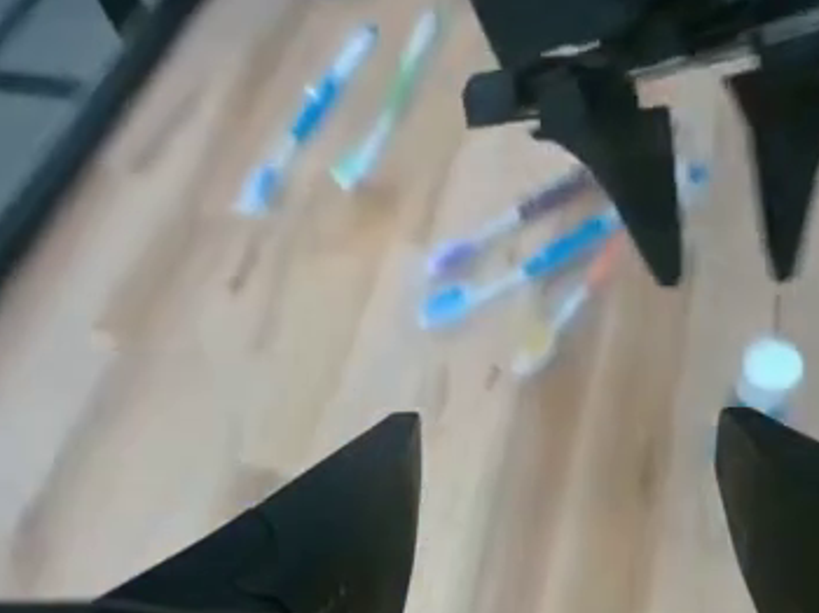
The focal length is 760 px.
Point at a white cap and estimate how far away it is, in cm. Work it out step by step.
Position in the image: (771, 377)
Edge pixels: (742, 366), (799, 385)
Apparent size = sqrt((799 - 742)**2 + (385 - 366)**2) = 60 px
Real size ~ 2.2 cm
Distance from the camera = focal length * real size / apparent size = 760 * 2.2 / 60 = 27.9 cm
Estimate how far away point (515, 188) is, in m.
0.463
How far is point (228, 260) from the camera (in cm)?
45.0
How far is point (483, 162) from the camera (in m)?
0.476
